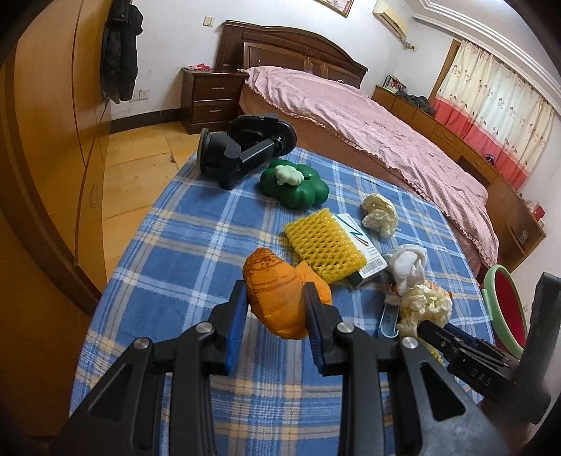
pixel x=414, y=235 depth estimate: 0.32 m.
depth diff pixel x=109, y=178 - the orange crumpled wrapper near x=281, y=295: 0.86 m.
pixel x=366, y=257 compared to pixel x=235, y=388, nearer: Pixel x=235, y=388.
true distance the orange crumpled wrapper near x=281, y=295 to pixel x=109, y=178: 1.36 m.
